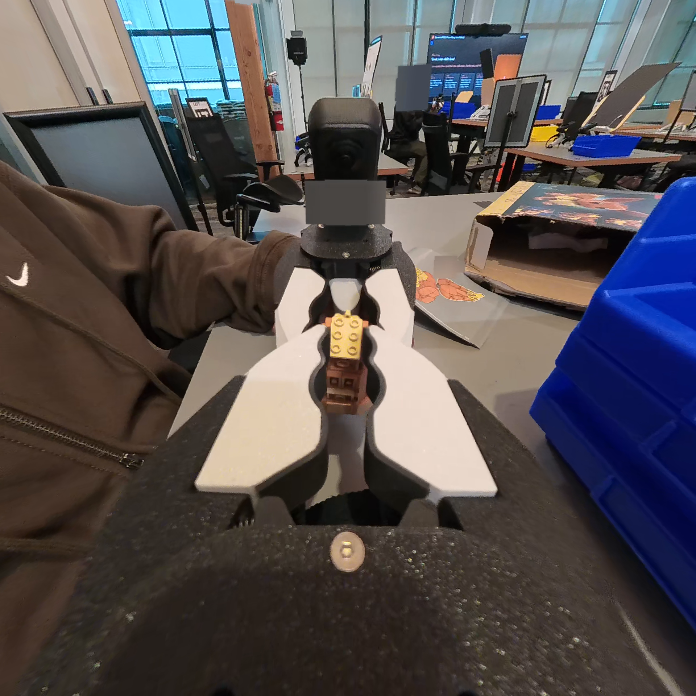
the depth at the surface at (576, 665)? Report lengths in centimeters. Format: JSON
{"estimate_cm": 3.9}

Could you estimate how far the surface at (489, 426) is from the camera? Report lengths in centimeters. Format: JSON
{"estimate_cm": 8.0}

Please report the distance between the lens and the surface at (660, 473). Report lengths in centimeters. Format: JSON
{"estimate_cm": 13.9}

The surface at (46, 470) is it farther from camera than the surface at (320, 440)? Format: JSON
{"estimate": true}

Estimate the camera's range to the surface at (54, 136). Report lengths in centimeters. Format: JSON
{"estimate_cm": 59.5}

